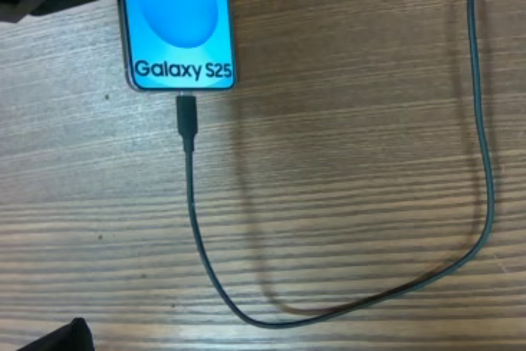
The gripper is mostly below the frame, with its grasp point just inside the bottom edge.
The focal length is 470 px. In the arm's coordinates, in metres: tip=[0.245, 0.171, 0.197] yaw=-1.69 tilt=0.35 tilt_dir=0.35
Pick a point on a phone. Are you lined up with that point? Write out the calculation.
Phone: at (176, 16)
Spot straight below the gripper: (373, 196)
Gap right in the picture ≈ -0.121 m
Gap up in the picture ≈ 0.111 m
Picture right, in the arm's axes = (cos(yaw), sin(yaw)) = (cos(-1.69), sin(-1.69)) = (-0.119, -0.993)
Picture up, in the arm's axes = (-sin(yaw), cos(yaw)) = (0.993, -0.119)
Move = gap right · picture right + gap up · picture up = -0.121 · (-0.119, -0.993) + 0.111 · (0.993, -0.119) = (0.125, 0.107) m
Target = tip + move = (0.245, 0.171) + (0.125, 0.107) = (0.370, 0.278) m
Distance to move = √(0.125² + 0.107²) = 0.165 m
Lined up (within 0.02 m)? 0.165 ≥ 0.02, so no
